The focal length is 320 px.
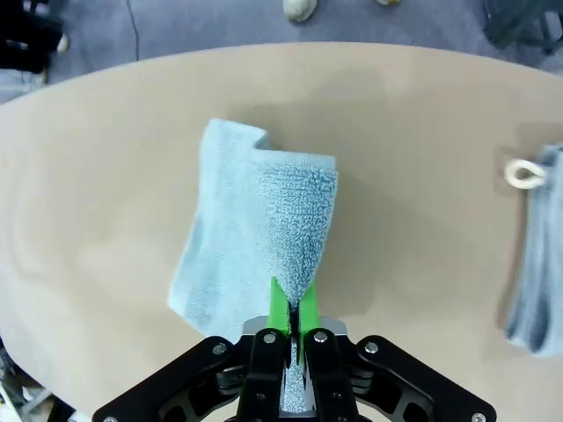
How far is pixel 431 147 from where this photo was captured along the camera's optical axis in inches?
8.63

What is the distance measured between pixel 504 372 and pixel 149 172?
1.327 feet

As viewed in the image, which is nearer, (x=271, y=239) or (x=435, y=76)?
(x=271, y=239)

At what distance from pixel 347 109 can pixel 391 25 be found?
3.239 ft

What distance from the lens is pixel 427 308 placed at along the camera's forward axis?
0.24m

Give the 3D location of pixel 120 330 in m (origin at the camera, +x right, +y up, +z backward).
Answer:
(-0.207, -0.144, -0.353)

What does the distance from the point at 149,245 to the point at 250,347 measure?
0.795 feet

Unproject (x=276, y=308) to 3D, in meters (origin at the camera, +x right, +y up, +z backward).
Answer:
(-0.003, -0.036, -0.122)

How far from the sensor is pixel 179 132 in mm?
274

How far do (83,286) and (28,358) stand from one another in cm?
39.8

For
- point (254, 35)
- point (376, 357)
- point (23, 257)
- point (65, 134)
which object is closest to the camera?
point (376, 357)

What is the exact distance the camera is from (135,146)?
290mm

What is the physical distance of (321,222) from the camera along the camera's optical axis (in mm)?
129

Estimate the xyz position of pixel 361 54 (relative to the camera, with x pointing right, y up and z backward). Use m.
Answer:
(0.060, 0.125, -0.219)

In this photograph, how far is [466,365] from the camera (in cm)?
24.2

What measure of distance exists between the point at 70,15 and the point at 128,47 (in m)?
0.68

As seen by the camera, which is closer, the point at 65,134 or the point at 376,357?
the point at 376,357

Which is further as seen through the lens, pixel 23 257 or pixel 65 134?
pixel 23 257

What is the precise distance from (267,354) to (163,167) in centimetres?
23.8

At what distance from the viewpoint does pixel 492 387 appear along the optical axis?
238mm

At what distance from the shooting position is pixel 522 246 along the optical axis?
21.0 cm

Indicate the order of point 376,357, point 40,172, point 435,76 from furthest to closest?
1. point 40,172
2. point 435,76
3. point 376,357

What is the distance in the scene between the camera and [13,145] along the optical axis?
0.36 m
